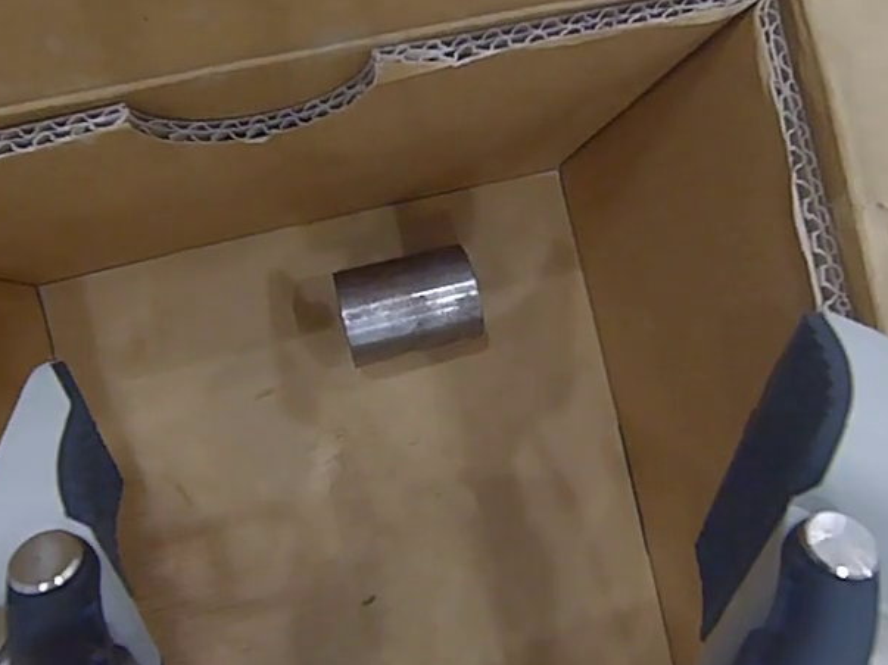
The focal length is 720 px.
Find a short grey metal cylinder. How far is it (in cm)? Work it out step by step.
Position in the image: (411, 308)
Edges: (339, 320), (478, 290)
Apparent size = √((478 − 339)² + (320 − 290)²) = 142 px
Real size ≈ 5.2 cm
Distance from the camera = focal length × real size / apparent size = 720 × 5.2 / 142 = 26.4 cm
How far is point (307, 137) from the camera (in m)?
0.176
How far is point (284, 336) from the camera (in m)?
0.287
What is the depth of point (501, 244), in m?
0.299
